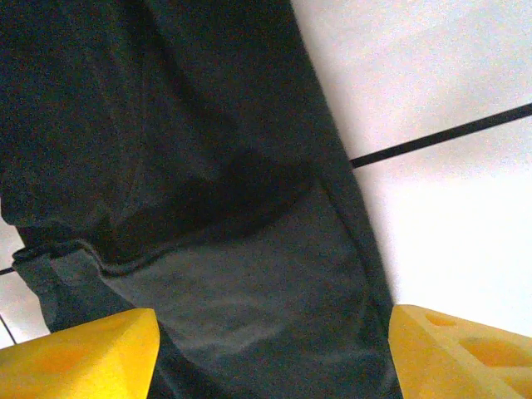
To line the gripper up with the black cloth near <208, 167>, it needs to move 2.9 centimeters to the left.
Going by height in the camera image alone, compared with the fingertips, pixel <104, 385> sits lower.
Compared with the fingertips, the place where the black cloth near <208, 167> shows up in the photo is higher.
